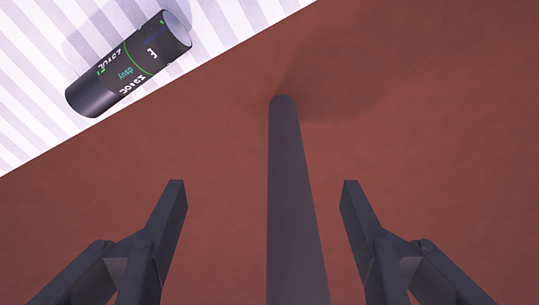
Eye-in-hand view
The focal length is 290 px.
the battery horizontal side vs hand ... left
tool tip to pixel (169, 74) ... 8.6 cm
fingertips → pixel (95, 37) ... 12.1 cm
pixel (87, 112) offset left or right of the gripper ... 9.4 cm to the left
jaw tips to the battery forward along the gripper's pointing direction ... 3.1 cm
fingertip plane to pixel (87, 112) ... 3.3 cm
